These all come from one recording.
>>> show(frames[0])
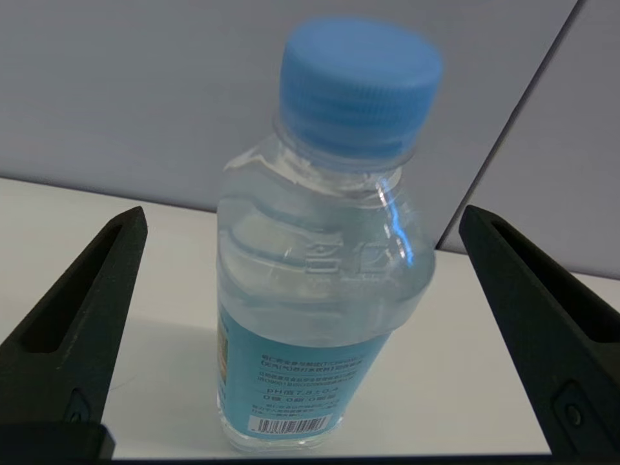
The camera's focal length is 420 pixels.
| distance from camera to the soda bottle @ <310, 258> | 0.10 metres |
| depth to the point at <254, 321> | 0.11 metres |
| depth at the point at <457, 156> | 0.25 metres |
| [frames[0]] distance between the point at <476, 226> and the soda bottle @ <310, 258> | 0.05 metres |
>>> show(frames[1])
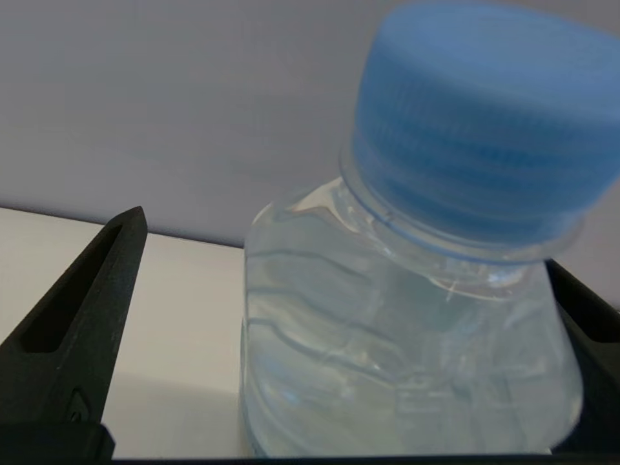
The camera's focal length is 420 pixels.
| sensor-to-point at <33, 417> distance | 0.06 metres |
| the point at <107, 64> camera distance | 0.19 metres |
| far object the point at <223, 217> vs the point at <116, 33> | the point at <223, 217> |
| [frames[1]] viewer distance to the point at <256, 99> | 0.19 metres |
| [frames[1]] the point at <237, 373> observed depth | 0.20 metres |
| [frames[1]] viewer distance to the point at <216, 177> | 0.23 metres |
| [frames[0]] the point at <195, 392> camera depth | 0.20 metres |
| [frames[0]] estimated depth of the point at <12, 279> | 0.23 metres |
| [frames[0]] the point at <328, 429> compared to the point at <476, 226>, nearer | the point at <476, 226> |
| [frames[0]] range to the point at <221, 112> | 0.24 metres |
